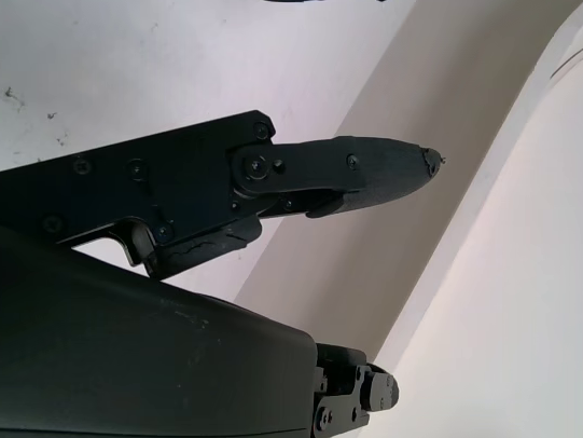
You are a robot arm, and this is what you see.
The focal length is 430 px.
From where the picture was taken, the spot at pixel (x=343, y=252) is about 89.5 cm away.
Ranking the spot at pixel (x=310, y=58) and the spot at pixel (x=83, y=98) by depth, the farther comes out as the spot at pixel (x=310, y=58).
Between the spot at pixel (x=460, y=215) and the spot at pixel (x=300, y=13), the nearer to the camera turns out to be the spot at pixel (x=300, y=13).
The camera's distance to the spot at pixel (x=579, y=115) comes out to 102.0 cm.
